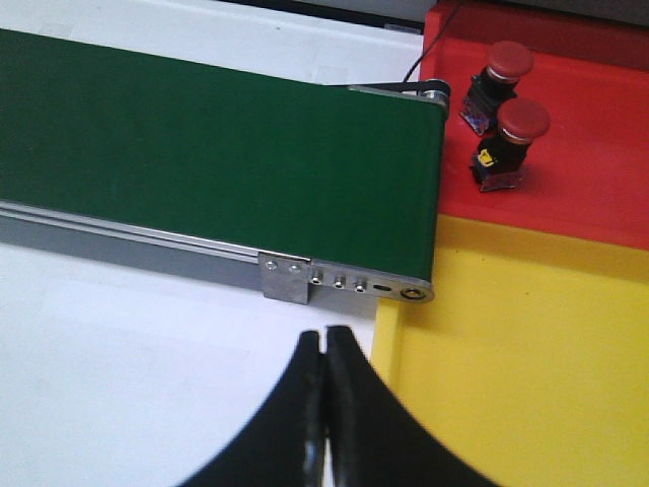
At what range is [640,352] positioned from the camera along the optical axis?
36.5 centimetres

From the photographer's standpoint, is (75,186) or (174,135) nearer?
(75,186)

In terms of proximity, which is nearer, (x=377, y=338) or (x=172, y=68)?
(x=377, y=338)

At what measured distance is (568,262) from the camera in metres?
0.394

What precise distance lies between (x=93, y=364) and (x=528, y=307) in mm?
316

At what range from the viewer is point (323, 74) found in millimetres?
492

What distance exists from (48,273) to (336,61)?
32.3 cm

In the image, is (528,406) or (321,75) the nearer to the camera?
(528,406)

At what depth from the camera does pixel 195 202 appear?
331 millimetres

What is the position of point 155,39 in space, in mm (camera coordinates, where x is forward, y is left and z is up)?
(503, 165, 192)

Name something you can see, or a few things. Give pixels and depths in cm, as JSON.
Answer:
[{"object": "red tray", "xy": [589, 172], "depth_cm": 44.6}, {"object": "yellow tray", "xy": [528, 355], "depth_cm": 36.1}]

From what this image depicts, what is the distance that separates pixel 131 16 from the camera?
516 millimetres

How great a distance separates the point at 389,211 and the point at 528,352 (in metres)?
0.146

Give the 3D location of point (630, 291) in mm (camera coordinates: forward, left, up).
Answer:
(389, -238, -46)

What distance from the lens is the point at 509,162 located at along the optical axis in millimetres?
400

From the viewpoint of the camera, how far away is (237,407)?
0.337 metres

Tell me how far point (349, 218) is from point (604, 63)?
0.364 metres

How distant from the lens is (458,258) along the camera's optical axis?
397 millimetres
